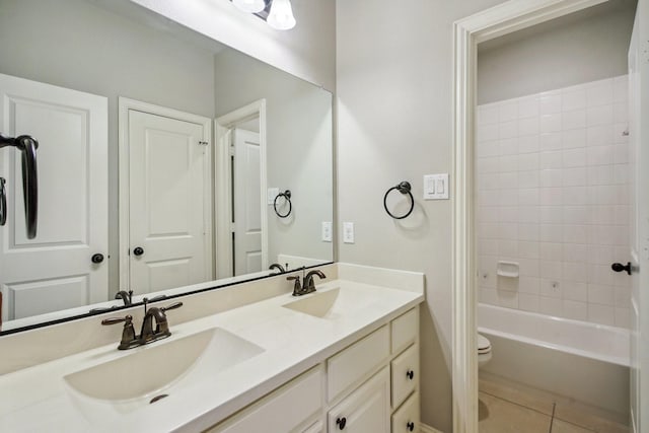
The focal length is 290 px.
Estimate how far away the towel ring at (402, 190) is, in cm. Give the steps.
Endpoints: (401, 181), (401, 219)
Real size ≈ 19.5 cm
Apparent size = 219 − 181 = 38 px
Distance from the camera = focal length × real size ÷ apparent size = 290 × 19.5 ÷ 38 = 148.8 cm
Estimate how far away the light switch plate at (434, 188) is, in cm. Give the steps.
Endpoints: (436, 173), (436, 199)
Real size ≈ 12.5 cm
Apparent size = 199 − 173 = 26 px
Distance from the camera = focal length × real size ÷ apparent size = 290 × 12.5 ÷ 26 = 139.4 cm
